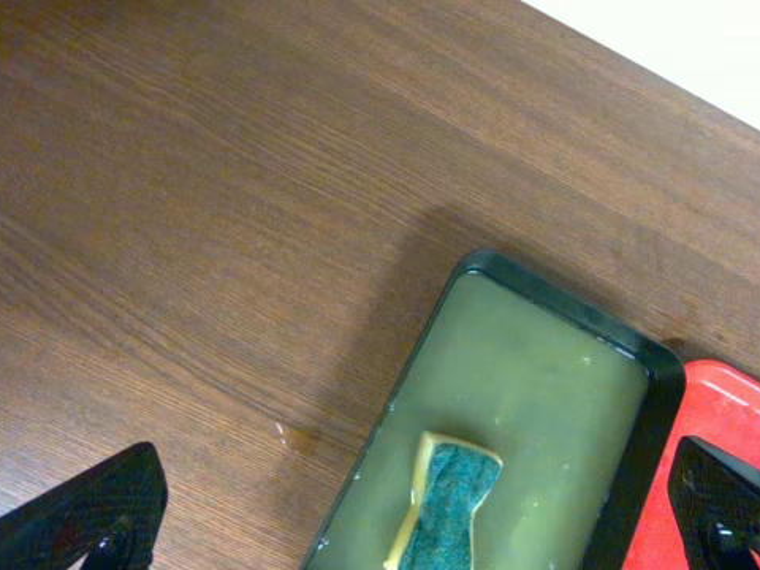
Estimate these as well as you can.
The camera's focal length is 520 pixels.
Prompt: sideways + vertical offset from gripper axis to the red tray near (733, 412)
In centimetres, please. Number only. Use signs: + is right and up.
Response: 25.1, -19.9

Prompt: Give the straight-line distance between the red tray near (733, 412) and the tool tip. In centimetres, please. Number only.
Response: 40.9

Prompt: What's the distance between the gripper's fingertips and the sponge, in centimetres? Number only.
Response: 26.3

